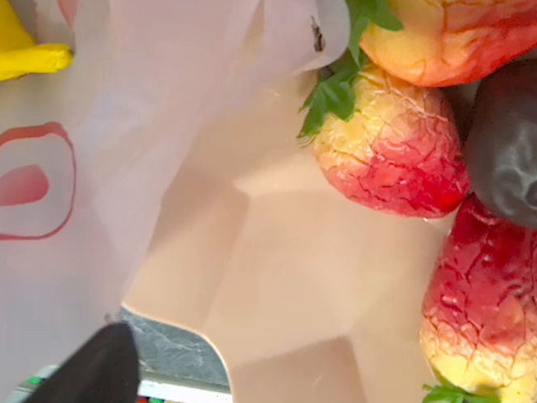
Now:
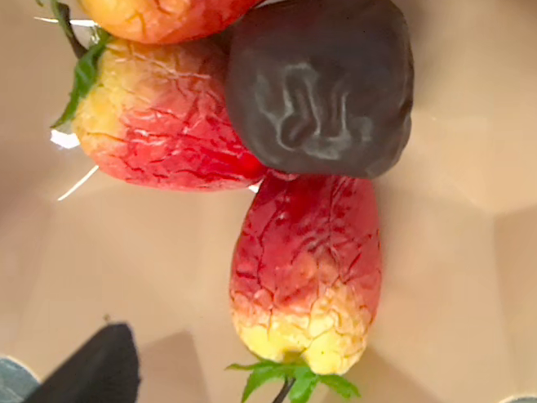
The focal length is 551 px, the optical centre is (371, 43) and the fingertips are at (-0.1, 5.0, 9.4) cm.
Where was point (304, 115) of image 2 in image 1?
out of view
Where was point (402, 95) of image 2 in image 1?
out of view
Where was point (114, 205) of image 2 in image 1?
[300, 209]
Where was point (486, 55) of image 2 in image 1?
out of view
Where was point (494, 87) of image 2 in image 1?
out of view
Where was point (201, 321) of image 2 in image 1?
[364, 332]
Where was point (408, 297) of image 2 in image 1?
out of view
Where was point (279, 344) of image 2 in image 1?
[476, 376]
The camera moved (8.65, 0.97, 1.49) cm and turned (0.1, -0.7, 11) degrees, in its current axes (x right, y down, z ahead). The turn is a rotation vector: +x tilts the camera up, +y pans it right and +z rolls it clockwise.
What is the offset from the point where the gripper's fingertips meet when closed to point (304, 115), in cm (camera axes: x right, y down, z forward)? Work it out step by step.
Match in image 1: out of view, so can't triangulate
Depth ~ 15.8 cm
Right of the camera = (x - centre x) * depth / focal length = (304 - 371) * 15.8 / 551 = -1.9 cm
Down from the camera = (y - centre y) * depth / focal length = (115 - 43) * 15.8 / 551 = 2.1 cm
Offset = (right, down, depth) - fingertips = (-1.9, 2.1, 15.8) - (-0.1, 5.0, 9.4) = (-1.8, -2.9, 6.4) cm
Between the fingers? no
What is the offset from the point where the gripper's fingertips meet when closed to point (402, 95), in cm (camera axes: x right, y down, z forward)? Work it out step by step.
Match in image 1: out of view, so can't triangulate
Depth ~ 16.2 cm
Right of the camera = (x - centre x) * depth / focal length = (402 - 371) * 16.2 / 551 = 0.9 cm
Down from the camera = (y - centre y) * depth / focal length = (95 - 43) * 16.2 / 551 = 1.5 cm
Offset = (right, down, depth) - fingertips = (0.9, 1.5, 16.2) - (-0.1, 5.0, 9.4) = (1.0, -3.5, 6.8) cm
Between the fingers? no
